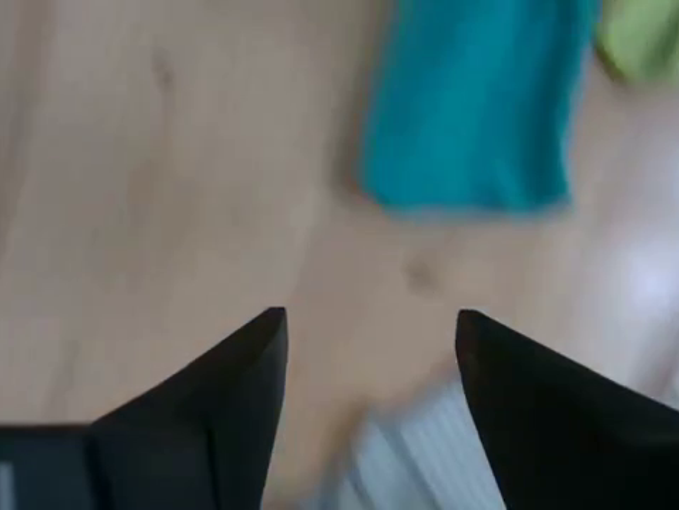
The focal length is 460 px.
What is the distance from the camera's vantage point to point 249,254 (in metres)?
0.166

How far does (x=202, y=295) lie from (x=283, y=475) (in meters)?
0.090

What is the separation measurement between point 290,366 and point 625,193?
196 mm

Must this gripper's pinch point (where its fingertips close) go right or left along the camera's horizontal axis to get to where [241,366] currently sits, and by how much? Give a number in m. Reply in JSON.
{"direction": "left", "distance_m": 0.025}

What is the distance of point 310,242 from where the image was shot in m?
0.175

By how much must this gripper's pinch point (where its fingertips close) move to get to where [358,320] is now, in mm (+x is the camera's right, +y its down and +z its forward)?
(-1, 10, 83)

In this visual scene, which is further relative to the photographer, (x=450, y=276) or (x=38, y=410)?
(x=450, y=276)

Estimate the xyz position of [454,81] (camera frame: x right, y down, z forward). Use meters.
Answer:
(0.040, -0.061, 0.162)

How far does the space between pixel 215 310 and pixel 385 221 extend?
0.245 ft

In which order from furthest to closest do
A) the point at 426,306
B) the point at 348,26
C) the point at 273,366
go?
the point at 426,306
the point at 348,26
the point at 273,366

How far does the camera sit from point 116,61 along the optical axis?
0.427ft

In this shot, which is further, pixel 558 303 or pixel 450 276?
pixel 558 303

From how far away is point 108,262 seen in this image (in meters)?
0.144

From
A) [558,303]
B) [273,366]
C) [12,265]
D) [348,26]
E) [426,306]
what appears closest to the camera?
[273,366]

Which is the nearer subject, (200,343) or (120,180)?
(120,180)

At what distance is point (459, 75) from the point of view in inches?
6.36

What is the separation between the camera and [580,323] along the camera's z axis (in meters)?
0.254

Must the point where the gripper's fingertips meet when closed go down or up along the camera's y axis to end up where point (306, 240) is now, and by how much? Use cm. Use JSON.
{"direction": "up", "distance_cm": 2.4}

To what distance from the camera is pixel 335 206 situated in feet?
0.571

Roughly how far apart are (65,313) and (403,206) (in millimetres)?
121

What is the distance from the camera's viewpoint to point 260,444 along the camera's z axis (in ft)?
0.303

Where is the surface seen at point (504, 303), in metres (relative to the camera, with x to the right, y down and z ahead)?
(0.080, 0.024, 0.226)

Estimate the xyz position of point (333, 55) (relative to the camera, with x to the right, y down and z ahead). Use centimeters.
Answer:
(-0.2, -6.8, 15.7)

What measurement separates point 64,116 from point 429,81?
0.381ft

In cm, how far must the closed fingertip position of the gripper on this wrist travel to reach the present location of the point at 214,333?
7.9

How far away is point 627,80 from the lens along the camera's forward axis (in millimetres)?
221

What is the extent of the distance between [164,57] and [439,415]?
192 mm
